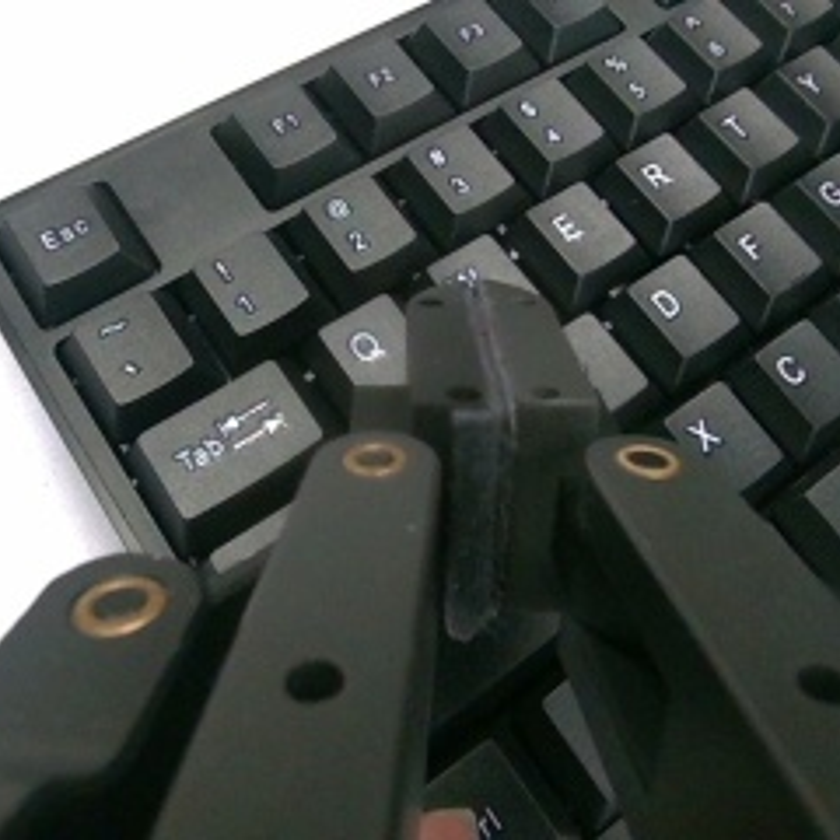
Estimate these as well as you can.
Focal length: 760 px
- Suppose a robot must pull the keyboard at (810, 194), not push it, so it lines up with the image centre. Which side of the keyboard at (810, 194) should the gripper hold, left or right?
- Left.
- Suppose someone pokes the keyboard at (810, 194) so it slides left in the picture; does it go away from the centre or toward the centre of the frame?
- Toward the centre.
